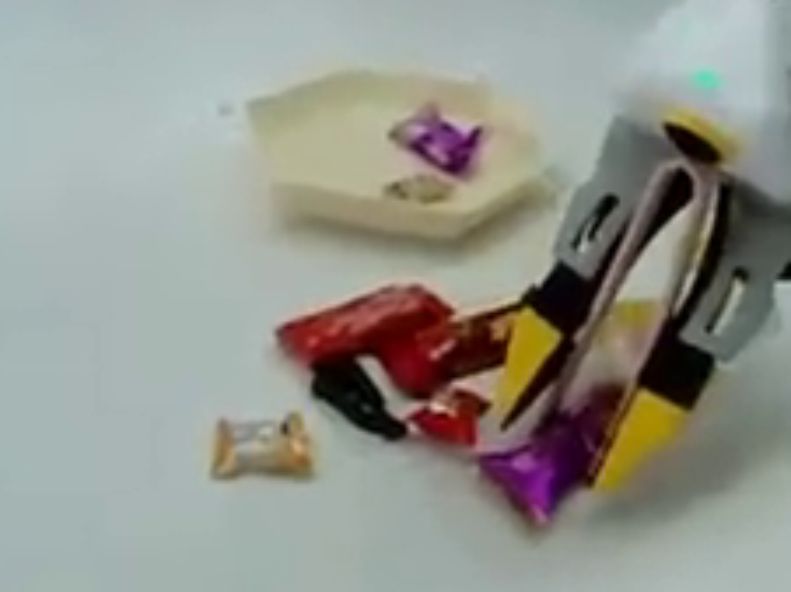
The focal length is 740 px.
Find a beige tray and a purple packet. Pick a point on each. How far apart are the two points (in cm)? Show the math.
Beige tray: pixel (320, 131), depth: about 53.0 cm
Purple packet: pixel (432, 138), depth: about 50.6 cm
Offset across the image: about 8.2 cm
Depth offset = 53.0 - 50.6 = 2.4 cm
Total distance = sqrt(offset across the image^2 + depth offset^2) = sqrt(8.2^2 + 2.4^2) = 8.5 cm
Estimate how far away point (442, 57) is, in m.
0.699
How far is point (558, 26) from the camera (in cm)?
82.6
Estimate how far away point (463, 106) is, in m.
0.561
